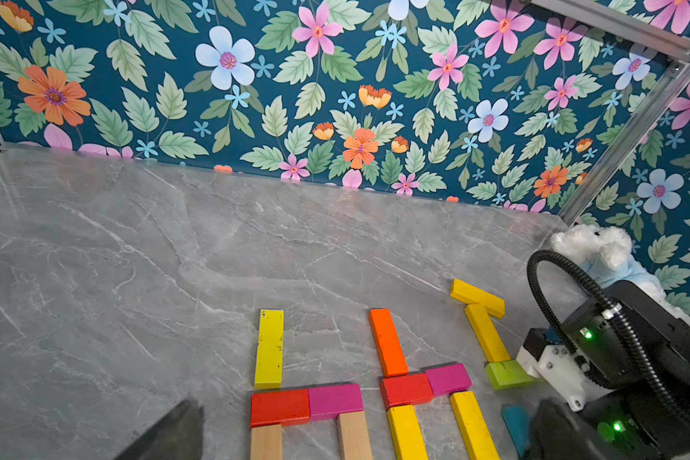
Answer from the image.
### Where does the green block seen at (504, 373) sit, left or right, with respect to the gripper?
right

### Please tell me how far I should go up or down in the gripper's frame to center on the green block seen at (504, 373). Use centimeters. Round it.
down by 30 centimeters

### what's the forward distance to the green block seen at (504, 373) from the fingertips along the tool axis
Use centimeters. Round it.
27 centimeters

